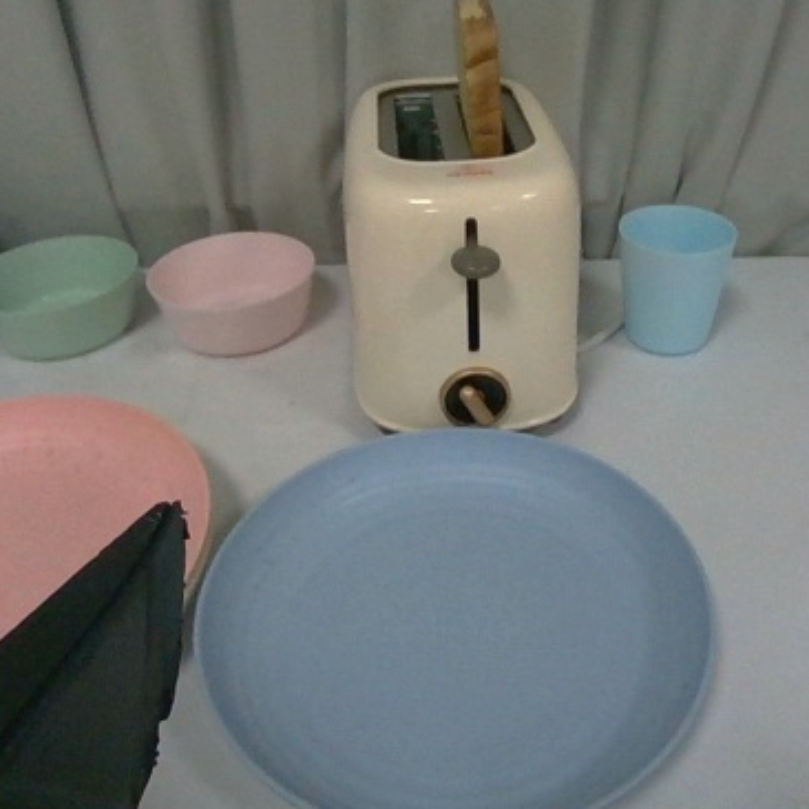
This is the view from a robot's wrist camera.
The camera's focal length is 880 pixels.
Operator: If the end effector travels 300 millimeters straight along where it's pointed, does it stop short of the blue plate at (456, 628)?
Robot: No
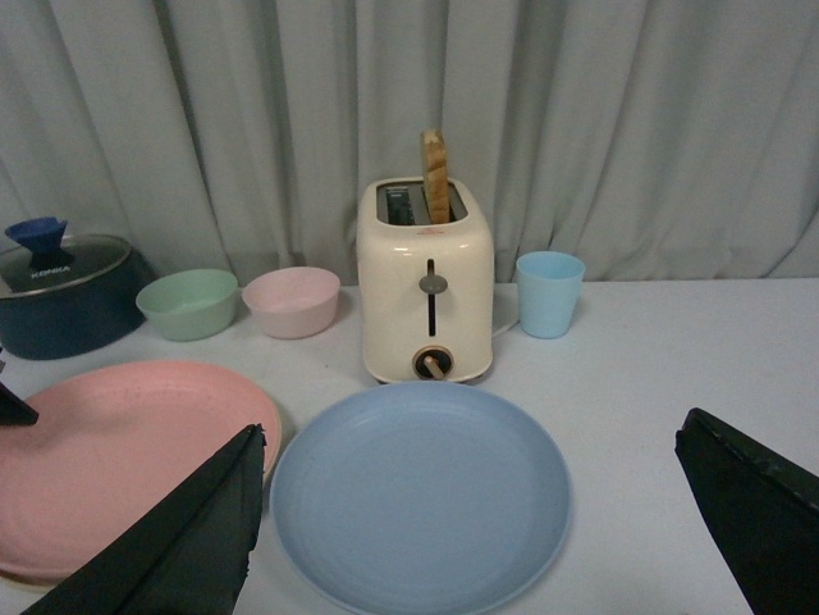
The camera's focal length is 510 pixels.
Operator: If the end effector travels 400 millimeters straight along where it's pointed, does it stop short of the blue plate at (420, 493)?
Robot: No
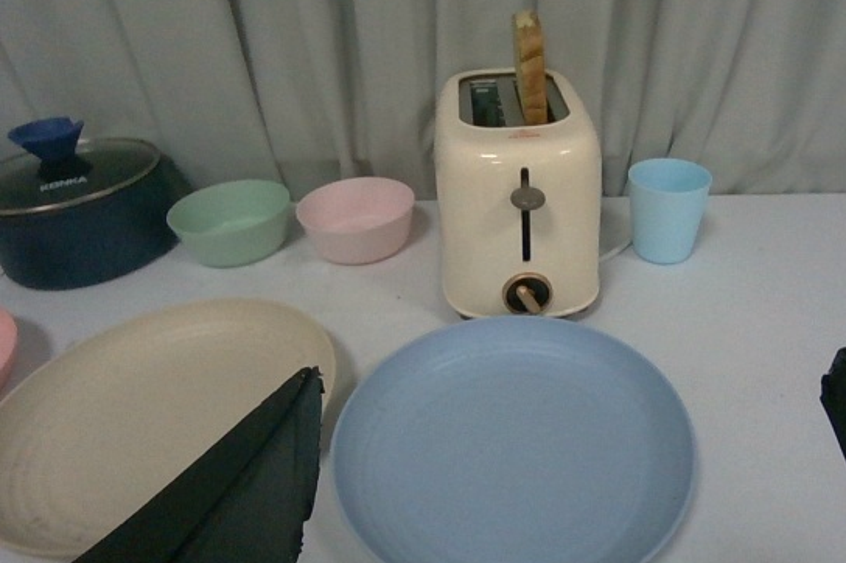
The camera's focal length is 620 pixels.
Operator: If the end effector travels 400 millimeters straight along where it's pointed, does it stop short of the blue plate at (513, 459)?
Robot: No
